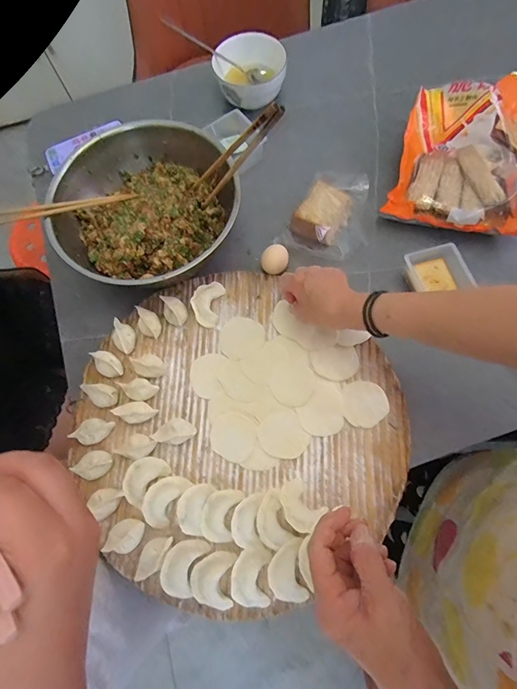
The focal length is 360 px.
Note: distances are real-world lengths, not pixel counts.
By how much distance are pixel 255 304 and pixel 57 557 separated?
0.405 metres

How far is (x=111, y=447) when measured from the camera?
1.541 feet

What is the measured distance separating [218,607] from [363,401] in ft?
0.973

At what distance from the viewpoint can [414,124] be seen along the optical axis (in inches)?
22.20

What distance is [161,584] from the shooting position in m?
0.408

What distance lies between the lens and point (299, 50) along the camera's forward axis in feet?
2.262

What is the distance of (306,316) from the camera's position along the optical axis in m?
0.434

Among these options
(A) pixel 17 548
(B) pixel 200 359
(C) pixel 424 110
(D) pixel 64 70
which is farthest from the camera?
(D) pixel 64 70

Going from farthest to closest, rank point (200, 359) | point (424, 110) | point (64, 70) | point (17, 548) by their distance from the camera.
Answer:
point (64, 70), point (424, 110), point (200, 359), point (17, 548)

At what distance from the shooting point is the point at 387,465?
445 mm

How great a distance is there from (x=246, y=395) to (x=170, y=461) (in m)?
0.129

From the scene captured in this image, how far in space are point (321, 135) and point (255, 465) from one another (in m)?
0.562

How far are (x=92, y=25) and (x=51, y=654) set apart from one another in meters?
1.972

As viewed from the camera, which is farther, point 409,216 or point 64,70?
point 64,70

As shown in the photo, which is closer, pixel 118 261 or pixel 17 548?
pixel 17 548

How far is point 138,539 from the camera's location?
0.423 metres

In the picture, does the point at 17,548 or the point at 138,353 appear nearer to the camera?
the point at 17,548

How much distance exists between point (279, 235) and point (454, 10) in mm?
695

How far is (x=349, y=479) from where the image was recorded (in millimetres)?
444

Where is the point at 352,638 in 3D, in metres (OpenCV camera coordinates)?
(0.061, 0.192, 0.234)

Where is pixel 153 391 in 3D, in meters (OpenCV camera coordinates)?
(-0.137, 0.061, 0.469)

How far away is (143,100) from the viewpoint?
2.477 feet

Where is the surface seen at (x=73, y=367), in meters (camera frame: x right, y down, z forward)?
(-0.275, 0.034, 0.534)
